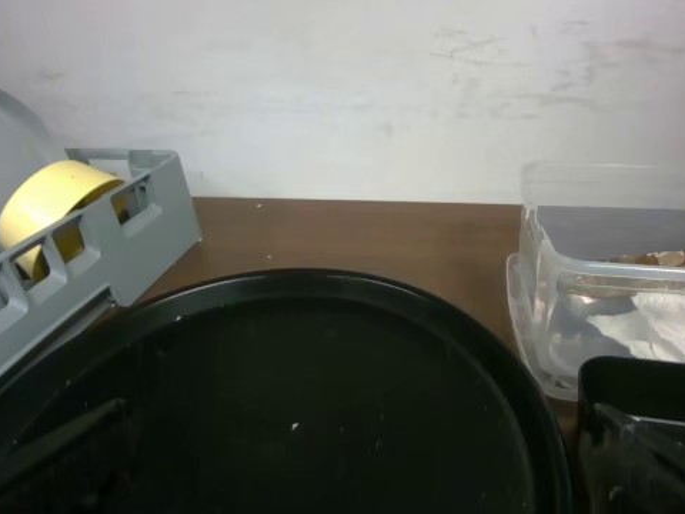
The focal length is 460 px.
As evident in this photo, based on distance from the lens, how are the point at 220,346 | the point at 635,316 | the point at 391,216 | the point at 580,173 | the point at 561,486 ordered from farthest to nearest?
1. the point at 391,216
2. the point at 580,173
3. the point at 220,346
4. the point at 635,316
5. the point at 561,486

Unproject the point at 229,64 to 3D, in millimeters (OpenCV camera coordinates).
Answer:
(-141, -240, 580)

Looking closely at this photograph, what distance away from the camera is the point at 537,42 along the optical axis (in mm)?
499

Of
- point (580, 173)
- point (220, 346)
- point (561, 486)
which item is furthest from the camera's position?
point (580, 173)

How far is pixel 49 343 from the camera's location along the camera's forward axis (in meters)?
0.358

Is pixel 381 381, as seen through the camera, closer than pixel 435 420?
No

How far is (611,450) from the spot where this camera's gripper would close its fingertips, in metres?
0.048

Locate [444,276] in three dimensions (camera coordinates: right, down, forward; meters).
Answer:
(0.102, 0.019, 0.457)

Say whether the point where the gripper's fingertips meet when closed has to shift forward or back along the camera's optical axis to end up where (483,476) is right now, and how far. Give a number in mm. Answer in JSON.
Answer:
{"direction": "forward", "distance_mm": 168}

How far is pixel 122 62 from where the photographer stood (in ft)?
1.985

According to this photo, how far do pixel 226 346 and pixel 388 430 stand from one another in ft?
0.511

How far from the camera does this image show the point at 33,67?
63.3cm

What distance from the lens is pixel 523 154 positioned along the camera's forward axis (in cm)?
56.1

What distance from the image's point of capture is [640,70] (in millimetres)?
491

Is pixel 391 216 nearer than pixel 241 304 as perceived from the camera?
No

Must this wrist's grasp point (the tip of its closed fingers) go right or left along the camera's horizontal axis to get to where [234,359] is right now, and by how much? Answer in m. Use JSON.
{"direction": "left", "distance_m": 0.087}

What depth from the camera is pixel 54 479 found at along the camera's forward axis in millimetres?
72

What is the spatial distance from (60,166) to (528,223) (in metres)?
0.394

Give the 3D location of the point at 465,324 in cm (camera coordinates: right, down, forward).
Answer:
(10.0, 5.4, 36.9)

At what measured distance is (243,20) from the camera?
1.809ft

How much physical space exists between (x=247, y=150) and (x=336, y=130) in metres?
0.127

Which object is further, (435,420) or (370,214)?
(370,214)

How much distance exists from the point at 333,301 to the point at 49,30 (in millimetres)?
531

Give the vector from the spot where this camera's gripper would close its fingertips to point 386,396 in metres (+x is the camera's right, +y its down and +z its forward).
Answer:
(0.028, 0.062, 0.225)

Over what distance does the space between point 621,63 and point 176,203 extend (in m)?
0.511

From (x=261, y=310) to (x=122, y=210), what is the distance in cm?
16.7

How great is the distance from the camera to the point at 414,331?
37.8 cm
